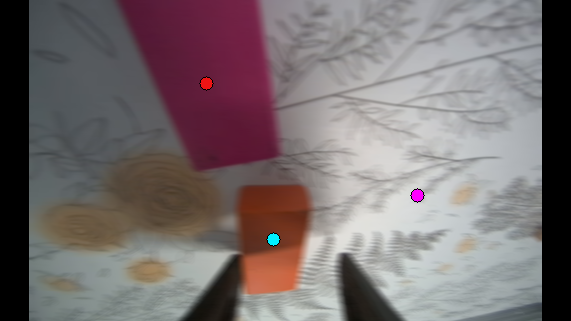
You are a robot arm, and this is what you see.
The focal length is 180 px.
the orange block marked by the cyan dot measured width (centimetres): 3.0
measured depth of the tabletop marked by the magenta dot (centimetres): 9.7
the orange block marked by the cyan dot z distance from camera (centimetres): 8.1
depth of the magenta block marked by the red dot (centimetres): 4.7
